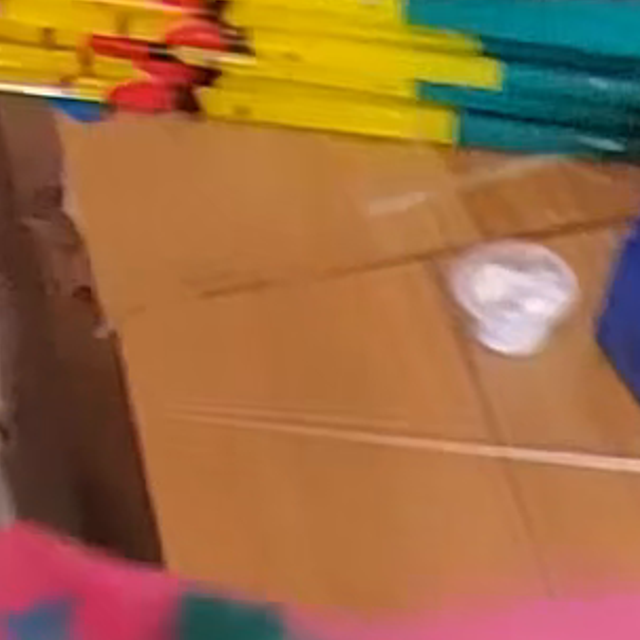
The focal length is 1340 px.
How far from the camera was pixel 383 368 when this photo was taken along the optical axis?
0.607 m

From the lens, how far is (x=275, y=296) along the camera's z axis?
0.645 meters

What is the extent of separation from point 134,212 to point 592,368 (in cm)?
25.7

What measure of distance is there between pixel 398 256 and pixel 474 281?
0.066 metres

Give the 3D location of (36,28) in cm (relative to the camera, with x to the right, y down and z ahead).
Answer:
(-16.1, -16.5, 79.4)

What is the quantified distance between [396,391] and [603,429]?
9.3cm

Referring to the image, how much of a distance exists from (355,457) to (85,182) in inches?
9.80

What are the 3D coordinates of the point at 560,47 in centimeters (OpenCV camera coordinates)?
(12.7, -14.3, 71.8)

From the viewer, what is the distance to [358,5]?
0.746 meters

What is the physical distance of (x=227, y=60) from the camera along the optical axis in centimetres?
76.4

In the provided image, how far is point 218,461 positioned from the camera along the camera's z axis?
59.9 centimetres

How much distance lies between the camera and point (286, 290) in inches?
25.55

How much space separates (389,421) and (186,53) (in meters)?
0.284

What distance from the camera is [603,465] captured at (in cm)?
57.4

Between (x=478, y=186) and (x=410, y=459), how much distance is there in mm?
190

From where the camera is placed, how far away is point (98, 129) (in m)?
0.755

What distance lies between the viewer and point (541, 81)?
72.1 centimetres

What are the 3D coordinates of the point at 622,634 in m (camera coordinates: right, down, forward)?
(0.116, 0.120, 0.499)
